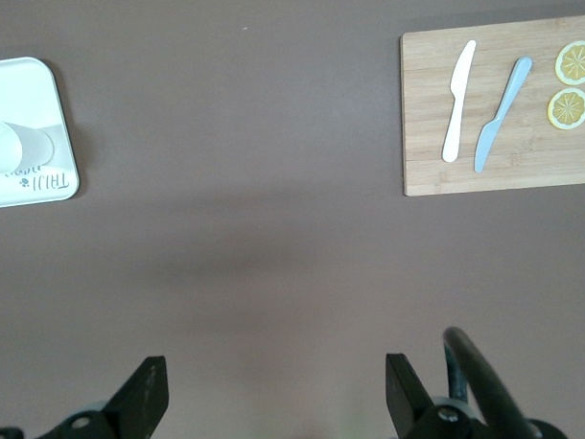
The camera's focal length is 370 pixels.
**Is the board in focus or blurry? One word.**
Focus

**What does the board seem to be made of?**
Light wood or bamboo.

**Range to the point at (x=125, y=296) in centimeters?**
65

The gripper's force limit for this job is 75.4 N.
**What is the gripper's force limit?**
The gripper's force limit is 75.4 N.

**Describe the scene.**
A plain greyish-brown surface is seen from above, with a wooden board at the upper right holding two knives and two lemon slices. At the left edge is a white tray with some lettering and a pale, cup-like object on it. Dark gripper parts show along the bottom.

